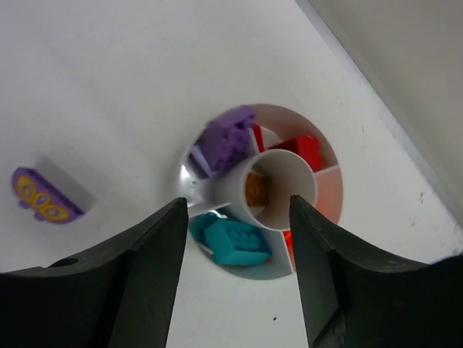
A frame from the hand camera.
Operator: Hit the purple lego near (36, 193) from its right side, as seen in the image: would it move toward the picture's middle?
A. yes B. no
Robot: B. no
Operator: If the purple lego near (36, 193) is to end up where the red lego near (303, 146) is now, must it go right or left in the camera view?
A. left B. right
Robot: B. right
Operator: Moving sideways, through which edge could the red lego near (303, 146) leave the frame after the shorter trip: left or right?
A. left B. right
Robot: B. right
